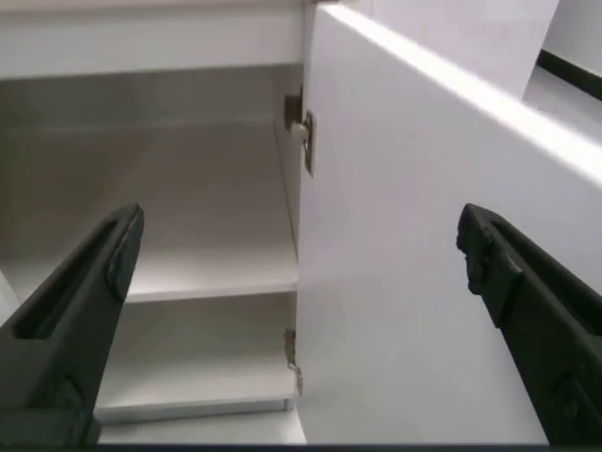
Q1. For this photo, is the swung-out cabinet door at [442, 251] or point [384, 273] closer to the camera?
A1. the swung-out cabinet door at [442, 251]

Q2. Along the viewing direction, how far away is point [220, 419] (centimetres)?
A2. around 77.9 centimeters

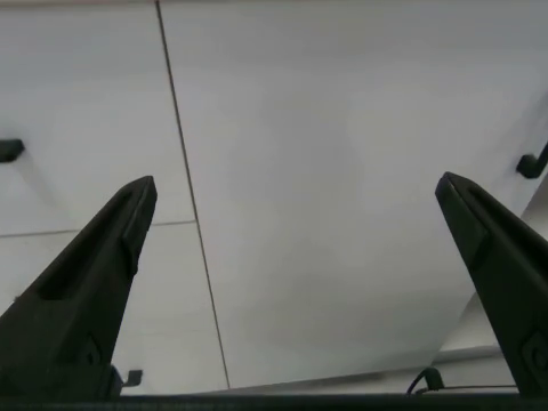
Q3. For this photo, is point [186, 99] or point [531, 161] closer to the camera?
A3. point [186, 99]

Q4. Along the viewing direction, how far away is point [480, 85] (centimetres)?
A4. around 33.5 centimeters

